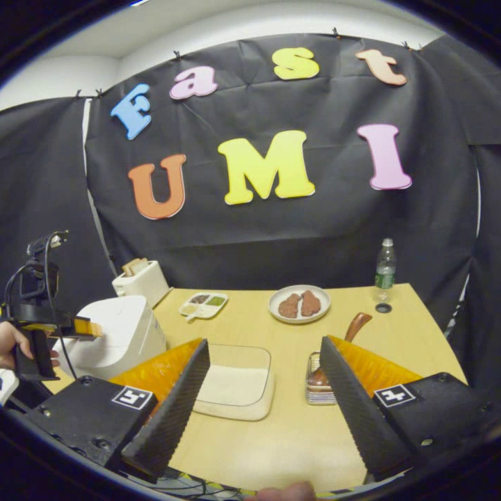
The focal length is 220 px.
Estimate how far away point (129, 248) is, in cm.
99.5
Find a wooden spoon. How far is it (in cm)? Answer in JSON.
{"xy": [316, 380], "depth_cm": 34.9}
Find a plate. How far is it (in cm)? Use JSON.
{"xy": [295, 289], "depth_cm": 77.1}
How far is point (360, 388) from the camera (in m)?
0.077
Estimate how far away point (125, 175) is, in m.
0.888
